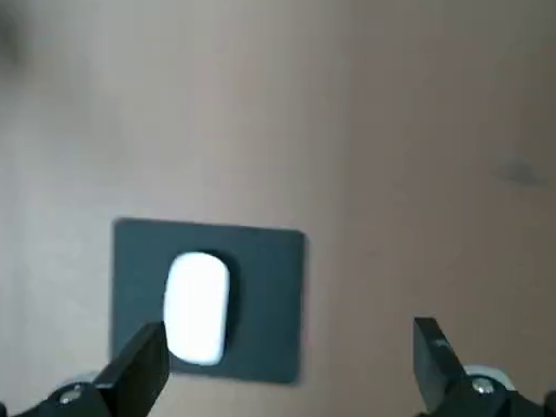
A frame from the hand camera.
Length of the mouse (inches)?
4.5 inches
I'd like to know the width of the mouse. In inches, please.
2.7 inches
